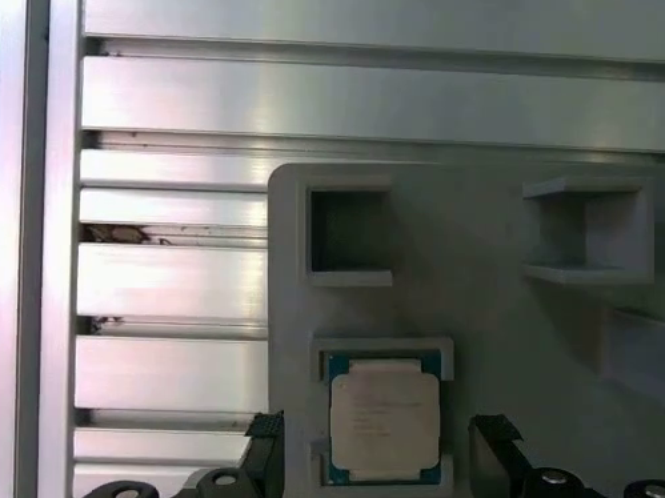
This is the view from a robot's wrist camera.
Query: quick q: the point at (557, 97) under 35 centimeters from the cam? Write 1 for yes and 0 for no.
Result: 1
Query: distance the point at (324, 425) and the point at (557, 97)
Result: 17.1 centimeters
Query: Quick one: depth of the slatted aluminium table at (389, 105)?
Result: 22.3 centimeters
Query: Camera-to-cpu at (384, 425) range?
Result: 20.8 centimeters
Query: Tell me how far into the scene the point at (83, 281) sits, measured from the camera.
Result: 22.7 centimeters
